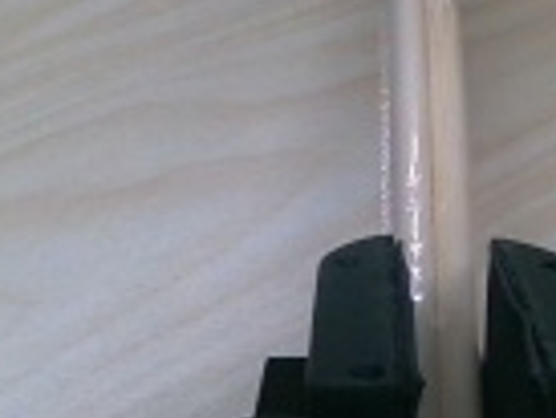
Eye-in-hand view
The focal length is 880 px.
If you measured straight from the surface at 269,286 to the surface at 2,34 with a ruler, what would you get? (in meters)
0.082
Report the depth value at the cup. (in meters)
Cup not visible.
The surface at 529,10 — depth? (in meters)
0.179
